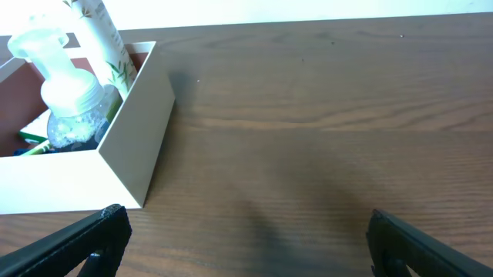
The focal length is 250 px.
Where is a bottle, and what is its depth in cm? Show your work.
Position in the image: (98, 37)
Opposite edges: (86, 53), (119, 36)
Apparent size = √((119 - 86)² + (53 - 36)²) = 37 px
Actual size ≈ 4.3 cm
Depth = focal length · actual size / apparent size = 250 · 4.3 / 37 = 29.1 cm
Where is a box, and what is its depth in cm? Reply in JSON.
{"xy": [91, 179], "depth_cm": 21.7}
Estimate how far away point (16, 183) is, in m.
0.219
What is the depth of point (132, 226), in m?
0.245
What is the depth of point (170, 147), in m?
0.315
